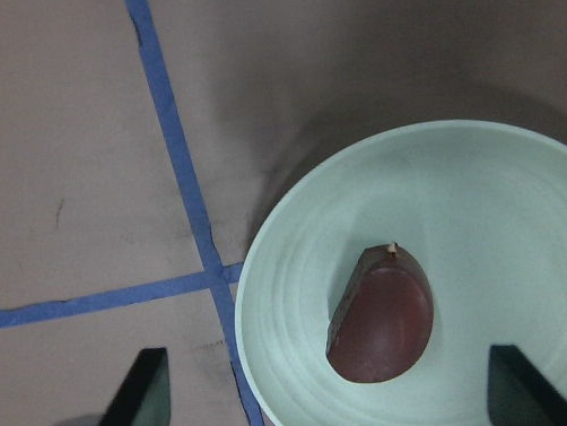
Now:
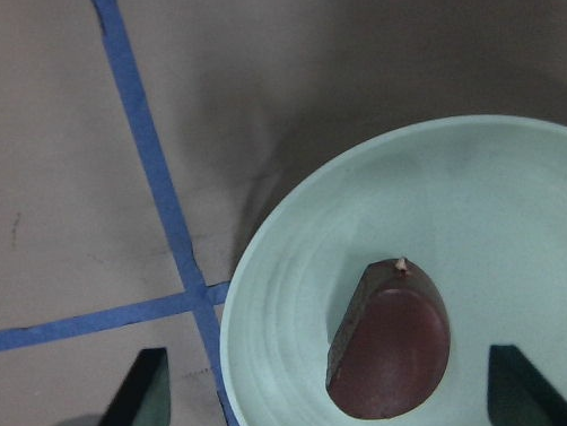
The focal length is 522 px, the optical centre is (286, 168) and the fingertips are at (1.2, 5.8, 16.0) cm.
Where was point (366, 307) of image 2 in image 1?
[361, 284]
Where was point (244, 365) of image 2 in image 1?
[255, 337]
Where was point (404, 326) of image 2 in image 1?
[393, 301]
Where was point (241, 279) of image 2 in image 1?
[252, 261]
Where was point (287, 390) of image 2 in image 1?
[292, 360]
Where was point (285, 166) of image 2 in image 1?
[294, 161]
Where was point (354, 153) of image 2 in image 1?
[351, 150]
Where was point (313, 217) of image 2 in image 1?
[316, 207]
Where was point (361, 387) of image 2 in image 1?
[356, 353]
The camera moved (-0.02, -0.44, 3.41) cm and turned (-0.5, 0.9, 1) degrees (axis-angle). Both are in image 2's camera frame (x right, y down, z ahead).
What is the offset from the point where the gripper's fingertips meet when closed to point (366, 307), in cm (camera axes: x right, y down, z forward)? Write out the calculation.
Same point in image 1: (361, 284)
Lens distortion: small
With the camera's turn undone = (361, 284) rotated by (0.5, -0.9, -1) degrees = (354, 278)
Shift in y = 278 − 307 = -29 px
Pixels from centre = 278 − 168 = 110 px
Depth = (focal length × move down − pixels from centre × move ahead) ÷ shift = (522 × (-0.44) − 110 × 3.41) ÷ (-29) = (-229.68 − 375.1) ÷ (-29) = -604.78 ÷ (-29) = 20.9 cm
Right of the camera = (x − centre x) × depth ÷ focal length = (366 − 286) × 20.9 ÷ 522 = 3.2 cm
Down from the camera = (y − centre y) × depth ÷ focal length = (307 − 168) × 20.9 ÷ 522 = 5.6 cm
From the fingertips = (right, down, depth) − fingertips = (3.2, 5.6, 20.9) − (1.2, 5.8, 16.0) = (2.0, -0.2, 4.9) cm
If I closed now, would that point be between the fingertips? no
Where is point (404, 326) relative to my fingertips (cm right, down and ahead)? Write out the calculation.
Same point in image 1: (393, 301)
Lens distortion: small
With the camera's turn undone = (393, 301) rotated by (0.5, -0.9, -1) degrees = (387, 294)
Shift in y = 294 − 326 = -32 px
Pixels from centre = 294 − 168 = 126 px
Depth = (focal length × move down − pixels from centre × move ahead) ÷ shift = (522 × (-0.44) − 126 × 3.41) ÷ (-32) = (-229.68 − 429.66) ÷ (-32) = -659.34 ÷ (-32) = 20.6 cm
Right of the camera = (x − centre x) × depth ÷ focal length = (404 − 286) × 20.6 ÷ 522 = 4.7 cm
Down from the camera = (y − centre y) × depth ÷ focal length = (326 − 168) × 20.6 ÷ 522 = 6.2 cm
From the fingertips = (right, down, depth) − fingertips = (4.7, 6.2, 20.6) − (1.2, 5.8, 16.0) = (3.5, 0.4, 4.6) cm
If I closed now, would that point be between the fingertips? no
